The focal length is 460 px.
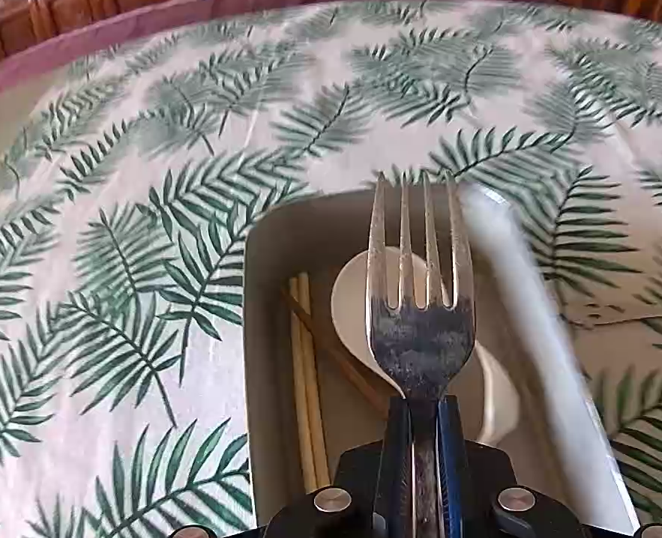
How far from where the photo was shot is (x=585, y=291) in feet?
0.759

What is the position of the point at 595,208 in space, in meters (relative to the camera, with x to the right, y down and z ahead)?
(0.175, -0.043, 0.270)

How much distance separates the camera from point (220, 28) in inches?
20.54

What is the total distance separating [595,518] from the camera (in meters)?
0.138

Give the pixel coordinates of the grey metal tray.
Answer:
(268, 356)

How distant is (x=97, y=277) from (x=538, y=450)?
27.9 cm

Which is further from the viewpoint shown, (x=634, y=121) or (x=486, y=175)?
(x=634, y=121)

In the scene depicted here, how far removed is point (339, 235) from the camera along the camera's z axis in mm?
234

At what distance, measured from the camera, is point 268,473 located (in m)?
0.153

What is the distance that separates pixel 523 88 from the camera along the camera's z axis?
370mm

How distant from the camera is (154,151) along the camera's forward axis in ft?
1.181

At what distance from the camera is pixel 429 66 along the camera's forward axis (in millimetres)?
402

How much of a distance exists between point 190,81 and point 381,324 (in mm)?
407

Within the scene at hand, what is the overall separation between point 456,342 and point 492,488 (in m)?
0.044

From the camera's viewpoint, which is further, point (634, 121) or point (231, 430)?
point (634, 121)

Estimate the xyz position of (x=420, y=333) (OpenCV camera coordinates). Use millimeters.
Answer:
(24, 17, 121)

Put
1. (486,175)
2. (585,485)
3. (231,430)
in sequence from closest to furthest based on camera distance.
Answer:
1. (585,485)
2. (231,430)
3. (486,175)

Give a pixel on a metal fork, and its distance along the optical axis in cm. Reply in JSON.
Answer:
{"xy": [422, 343], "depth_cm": 11.9}

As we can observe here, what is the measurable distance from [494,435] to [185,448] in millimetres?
143
